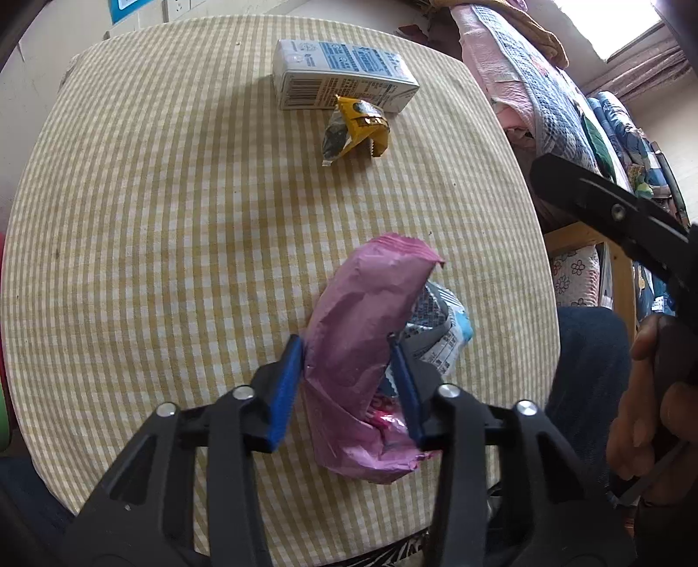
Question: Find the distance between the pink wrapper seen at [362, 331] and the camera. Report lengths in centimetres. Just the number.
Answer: 11.5

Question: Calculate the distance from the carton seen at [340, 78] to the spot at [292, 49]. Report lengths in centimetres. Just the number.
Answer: 4.4

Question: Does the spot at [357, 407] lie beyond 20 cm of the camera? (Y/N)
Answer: N

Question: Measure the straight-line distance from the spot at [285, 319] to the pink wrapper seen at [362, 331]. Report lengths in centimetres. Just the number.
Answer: 5.1

